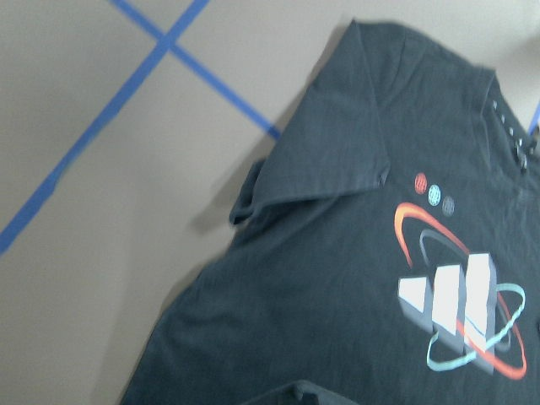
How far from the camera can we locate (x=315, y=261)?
13.57 inches

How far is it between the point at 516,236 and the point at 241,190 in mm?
348

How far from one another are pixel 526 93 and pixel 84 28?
1.685 ft

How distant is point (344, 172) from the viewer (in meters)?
0.359

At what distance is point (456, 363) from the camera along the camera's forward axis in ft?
1.309

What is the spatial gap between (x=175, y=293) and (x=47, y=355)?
95mm

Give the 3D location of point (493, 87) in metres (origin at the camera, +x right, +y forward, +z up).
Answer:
(0.269, 0.472, 0.142)

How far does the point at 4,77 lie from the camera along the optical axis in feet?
0.902

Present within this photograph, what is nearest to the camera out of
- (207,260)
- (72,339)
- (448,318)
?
(72,339)

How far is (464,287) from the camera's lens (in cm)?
41.7

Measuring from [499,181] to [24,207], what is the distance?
48.0 centimetres

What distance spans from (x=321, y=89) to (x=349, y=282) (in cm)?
18.0

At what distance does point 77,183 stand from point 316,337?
22.8cm

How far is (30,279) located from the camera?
0.268 meters

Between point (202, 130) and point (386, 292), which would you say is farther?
point (386, 292)

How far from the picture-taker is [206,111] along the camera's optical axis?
0.330 m

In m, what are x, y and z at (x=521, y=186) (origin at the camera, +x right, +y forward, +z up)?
(0.305, 0.477, 0.022)

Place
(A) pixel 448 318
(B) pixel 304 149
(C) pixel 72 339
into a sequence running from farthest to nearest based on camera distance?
(A) pixel 448 318 → (B) pixel 304 149 → (C) pixel 72 339

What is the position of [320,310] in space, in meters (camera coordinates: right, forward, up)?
(0.043, 0.340, -0.092)

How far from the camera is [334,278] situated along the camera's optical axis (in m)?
0.350

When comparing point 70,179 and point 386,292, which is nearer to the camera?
point 70,179

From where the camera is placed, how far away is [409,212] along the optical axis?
397mm

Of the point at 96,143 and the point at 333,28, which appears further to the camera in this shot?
the point at 333,28
